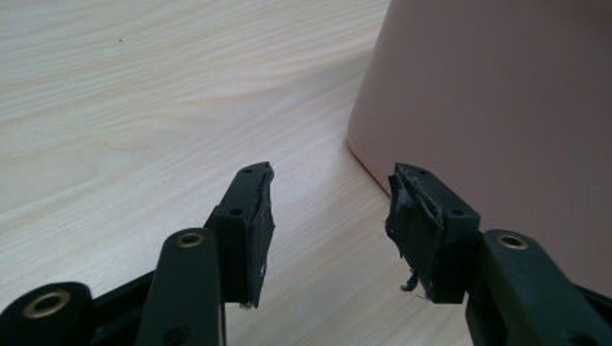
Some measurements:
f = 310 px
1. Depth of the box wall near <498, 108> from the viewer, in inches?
4in
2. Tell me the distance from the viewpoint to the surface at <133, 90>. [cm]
20cm
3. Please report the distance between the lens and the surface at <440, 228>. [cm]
8cm
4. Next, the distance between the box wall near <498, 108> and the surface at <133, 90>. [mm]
201mm
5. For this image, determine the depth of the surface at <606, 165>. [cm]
8cm
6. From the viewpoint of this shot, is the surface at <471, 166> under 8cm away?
nope
